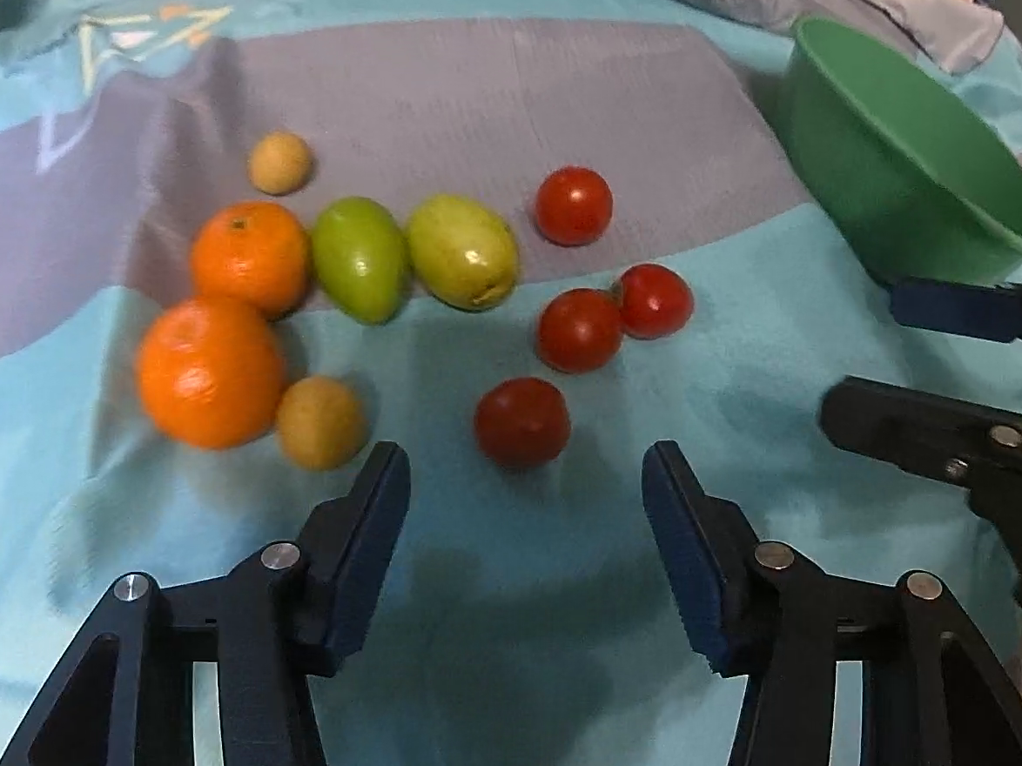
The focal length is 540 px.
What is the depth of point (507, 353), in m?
0.184
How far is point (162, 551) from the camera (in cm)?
10.4
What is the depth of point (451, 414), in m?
0.167
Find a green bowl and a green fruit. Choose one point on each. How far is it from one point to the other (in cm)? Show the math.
Green bowl: pixel (924, 190), depth ≈ 18.2 cm
Green fruit: pixel (466, 257), depth ≈ 17.3 cm
Gap in the image plane ≈ 19.5 cm
Depth gap = 18.2 − 17.3 = 0.9 cm
Straight-line distance = √(gap in the image plane² + depth gap²) = √(19.5² + 0.9²) = 19.5 cm
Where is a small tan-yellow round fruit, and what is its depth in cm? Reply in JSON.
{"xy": [320, 426], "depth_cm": 13.8}
